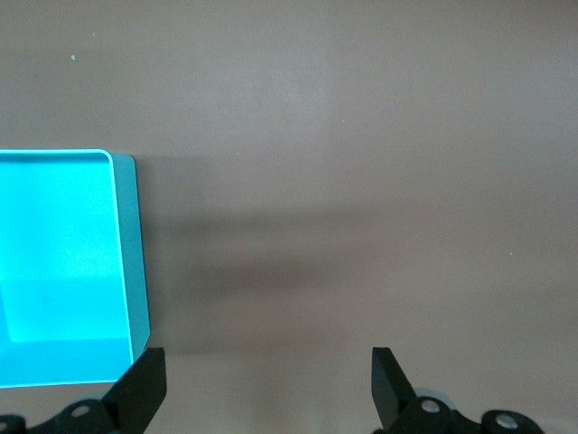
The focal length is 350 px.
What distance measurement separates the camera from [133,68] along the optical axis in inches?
19.73

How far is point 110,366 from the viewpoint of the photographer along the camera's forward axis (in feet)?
1.709

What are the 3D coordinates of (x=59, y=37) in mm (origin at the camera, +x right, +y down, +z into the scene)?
(-325, -256, 486)

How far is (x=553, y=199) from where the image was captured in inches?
23.33

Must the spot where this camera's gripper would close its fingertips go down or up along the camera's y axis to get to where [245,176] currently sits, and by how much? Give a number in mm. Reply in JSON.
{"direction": "up", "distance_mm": 131}

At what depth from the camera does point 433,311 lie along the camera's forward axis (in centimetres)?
62.1

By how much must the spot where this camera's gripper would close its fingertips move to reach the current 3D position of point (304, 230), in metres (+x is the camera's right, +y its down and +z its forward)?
(0.031, -0.047, 0.407)

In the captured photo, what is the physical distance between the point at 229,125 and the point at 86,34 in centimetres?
23.1

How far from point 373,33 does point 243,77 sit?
20.3cm

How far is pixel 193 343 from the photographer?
0.600 m

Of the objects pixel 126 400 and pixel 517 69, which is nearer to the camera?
pixel 126 400

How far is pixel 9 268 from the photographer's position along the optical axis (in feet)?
1.792

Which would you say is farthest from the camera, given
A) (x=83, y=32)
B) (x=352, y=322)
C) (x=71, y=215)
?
(x=352, y=322)

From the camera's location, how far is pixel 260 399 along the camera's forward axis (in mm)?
634

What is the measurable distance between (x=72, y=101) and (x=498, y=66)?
64.5cm

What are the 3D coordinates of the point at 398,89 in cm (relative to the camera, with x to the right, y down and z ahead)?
(16.4, -20.2, 53.5)

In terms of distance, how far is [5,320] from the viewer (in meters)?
0.562

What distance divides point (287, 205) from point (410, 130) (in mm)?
227

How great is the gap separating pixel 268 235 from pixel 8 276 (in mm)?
416

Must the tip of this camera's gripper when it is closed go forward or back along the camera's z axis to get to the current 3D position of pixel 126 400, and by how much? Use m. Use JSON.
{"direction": "back", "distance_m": 0.048}

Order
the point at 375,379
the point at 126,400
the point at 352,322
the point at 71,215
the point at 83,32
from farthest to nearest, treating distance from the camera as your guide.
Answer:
the point at 352,322, the point at 71,215, the point at 83,32, the point at 375,379, the point at 126,400

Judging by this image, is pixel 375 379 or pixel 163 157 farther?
pixel 163 157

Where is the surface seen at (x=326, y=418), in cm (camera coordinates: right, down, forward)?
(6.5, 37.0, 65.3)

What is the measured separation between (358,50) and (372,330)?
462 mm

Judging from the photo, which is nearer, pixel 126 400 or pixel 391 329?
pixel 126 400

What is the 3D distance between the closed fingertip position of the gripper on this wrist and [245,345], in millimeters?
476

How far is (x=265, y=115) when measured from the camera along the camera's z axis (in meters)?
0.529
